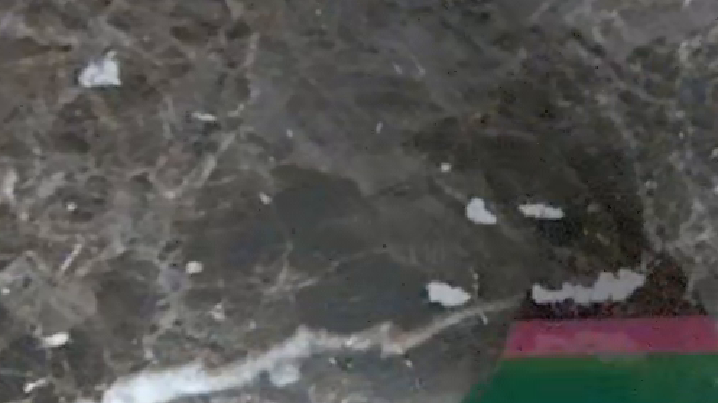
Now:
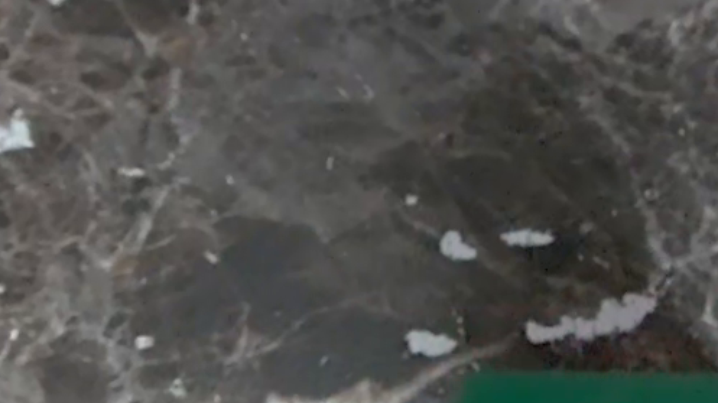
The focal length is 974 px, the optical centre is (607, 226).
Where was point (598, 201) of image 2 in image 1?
[605, 186]
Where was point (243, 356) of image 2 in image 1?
[281, 289]
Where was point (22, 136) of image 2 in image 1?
[111, 74]
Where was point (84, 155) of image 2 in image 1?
[164, 97]
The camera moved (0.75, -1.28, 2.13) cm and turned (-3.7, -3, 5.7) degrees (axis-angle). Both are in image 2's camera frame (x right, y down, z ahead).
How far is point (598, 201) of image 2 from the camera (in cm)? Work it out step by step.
Same point in image 1: (605, 186)
Lens distortion: small
With the camera's turn undone = (605, 186) rotated by (3.7, 3, -5.7) degrees = (649, 121)
Disparity in y = 121 − 201 = -80 px
Pixels from centre = 121 − 226 = -105 px
Depth = (focal length × move down − pixels from centre × move ahead) / disparity = (974 × (-1.28) − (-105) × 2.13) / (-80) = (-1246.72 − (-223.65)) / (-80) = -1023.07 / (-80) = 12.8 cm
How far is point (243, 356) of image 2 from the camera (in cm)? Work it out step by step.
Same point in image 1: (281, 289)
Lens distortion: small, but non-square pixels can throw off triangulation
Depth by eye ≈ 13.3 cm
